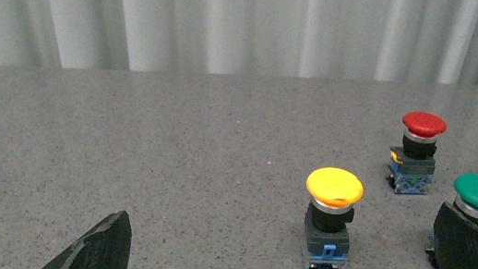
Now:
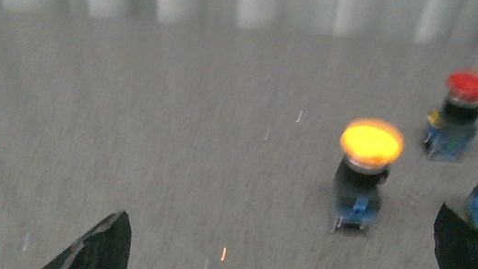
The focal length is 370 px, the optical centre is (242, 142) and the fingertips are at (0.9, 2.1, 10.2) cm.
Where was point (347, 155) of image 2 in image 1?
[314, 198]
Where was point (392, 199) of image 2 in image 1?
[363, 235]
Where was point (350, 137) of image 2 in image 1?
[315, 181]
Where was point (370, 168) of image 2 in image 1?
[337, 208]
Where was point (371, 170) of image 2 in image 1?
[338, 210]
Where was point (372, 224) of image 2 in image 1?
[344, 262]
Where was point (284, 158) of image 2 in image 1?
[257, 201]
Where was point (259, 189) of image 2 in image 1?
[234, 233]
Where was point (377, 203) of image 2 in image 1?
[347, 241]
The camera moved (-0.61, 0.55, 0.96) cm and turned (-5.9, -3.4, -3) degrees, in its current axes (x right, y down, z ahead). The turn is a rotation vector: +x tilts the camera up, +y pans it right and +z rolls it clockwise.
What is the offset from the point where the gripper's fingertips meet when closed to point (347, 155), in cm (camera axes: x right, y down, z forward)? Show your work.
In image 1: (314, 198)
Lens distortion: small
Corrected for the turn = (314, 198) rotated by (5.9, 3.4, 3) degrees = (334, 164)
Shift in x = 334 - 347 = -13 px
Pixels from centre = 334 - 242 = 92 px
Depth = (focal length · move right - pixels from centre · move ahead) / shift = (370 · (-0.61) - 92 · 0.96) / (-13) = (-225.7 - 88.32) / (-13) = -314.02 / (-13) = 24.2 cm
Right of the camera = (x - centre x) · depth / focal length = (347 - 242) · 24.2 / 370 = 6.9 cm
Down from the camera = (y - centre y) · depth / focal length = (155 - 142) · 24.2 / 370 = 0.9 cm
Offset = (right, down, depth) - fingertips = (6.9, 0.9, 24.2) - (0.9, 2.1, 10.2) = (6.0, -1.2, 14.0) cm
Between the fingers? no
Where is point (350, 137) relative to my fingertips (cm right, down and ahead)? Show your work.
In image 1: (315, 181)
Lens distortion: small, but the shift is too small to rely on once the turn is undone
Depth by eye ≈ 23.8 cm
Right of the camera = (x - centre x) · depth / focal length = (350 - 242) · 23.8 / 370 = 6.9 cm
Down from the camera = (y - centre y) · depth / focal length = (137 - 142) · 23.8 / 370 = -0.3 cm
Offset = (right, down, depth) - fingertips = (6.9, -0.3, 23.8) - (0.9, 2.1, 10.2) = (6.0, -2.4, 13.6) cm
Between the fingers? no
